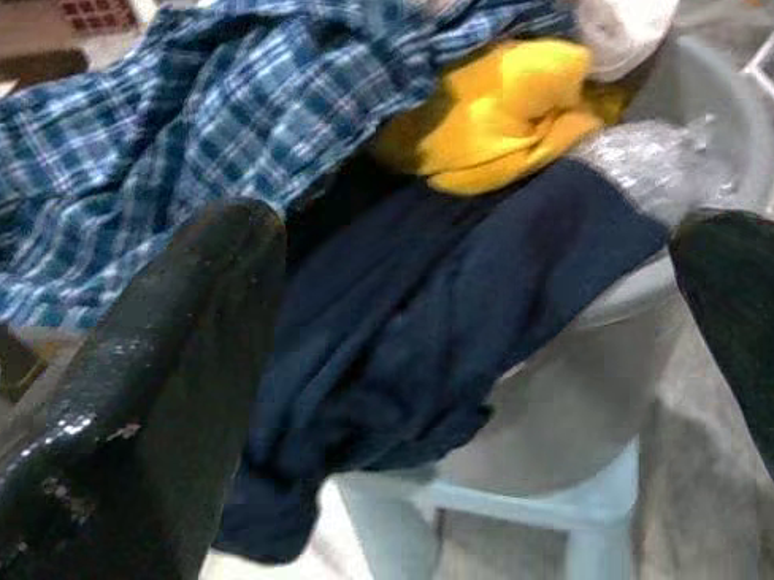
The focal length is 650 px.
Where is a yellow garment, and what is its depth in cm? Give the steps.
Position in the image: (501, 106)
Opposite edges: (403, 173), (589, 64)
Apparent size = √((589 − 403)² + (173 − 64)²) = 216 px
True size ≈ 11.9 cm
Depth = focal length × true size ÷ apparent size = 650 × 11.9 ÷ 216 = 35.8 cm
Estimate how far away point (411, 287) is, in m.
0.30
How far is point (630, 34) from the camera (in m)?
0.45
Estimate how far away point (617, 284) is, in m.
0.33
